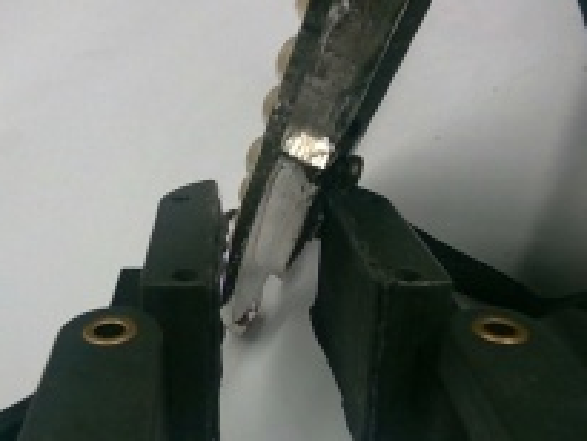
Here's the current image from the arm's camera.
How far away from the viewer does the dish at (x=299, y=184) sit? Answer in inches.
4.0
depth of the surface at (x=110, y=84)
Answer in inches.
10.4
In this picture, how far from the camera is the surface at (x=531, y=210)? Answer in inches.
7.5
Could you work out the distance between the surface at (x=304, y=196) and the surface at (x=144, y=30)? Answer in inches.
8.7
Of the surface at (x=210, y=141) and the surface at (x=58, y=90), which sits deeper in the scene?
surface at (x=58, y=90)
